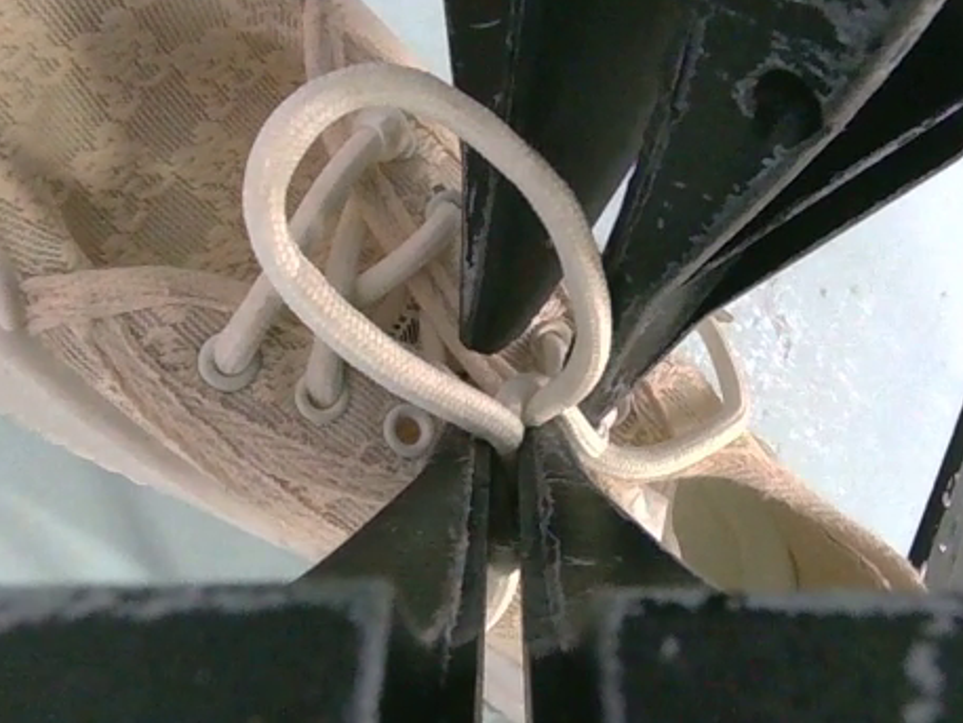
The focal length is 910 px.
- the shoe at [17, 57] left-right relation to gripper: left
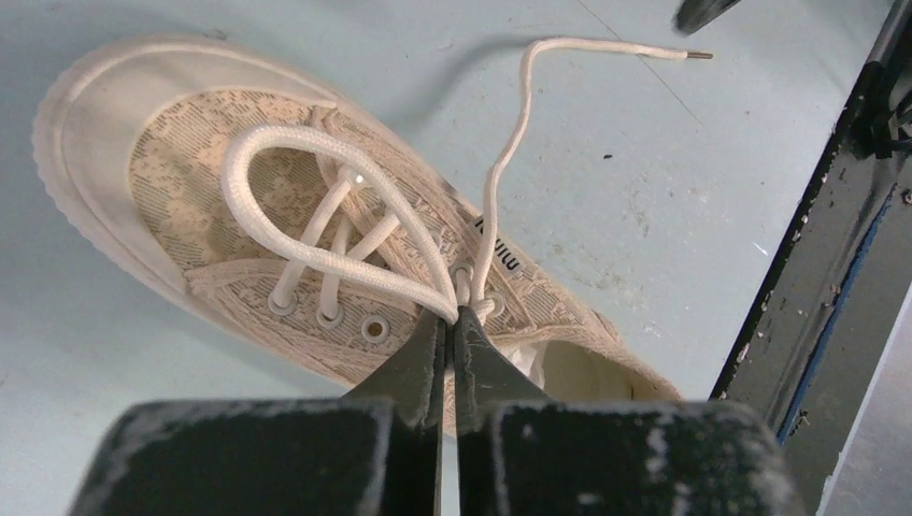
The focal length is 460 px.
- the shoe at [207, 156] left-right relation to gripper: left
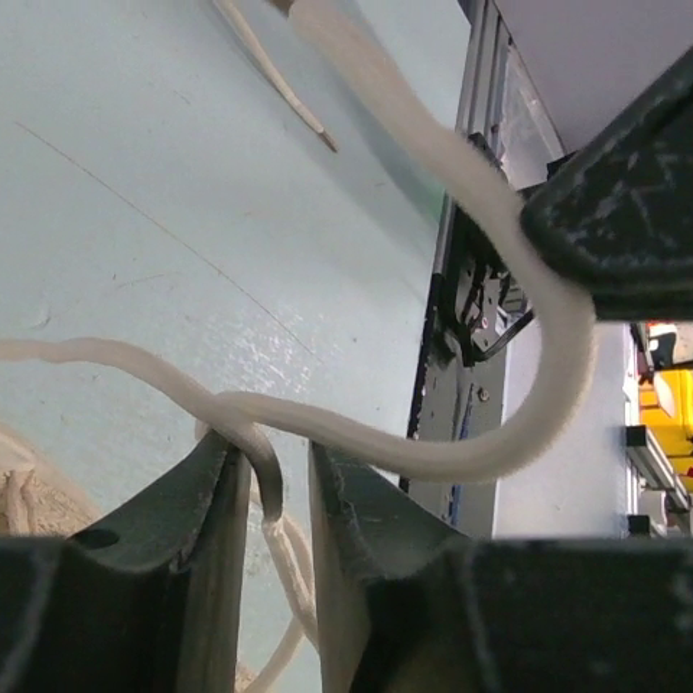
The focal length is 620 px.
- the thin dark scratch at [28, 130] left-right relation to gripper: left
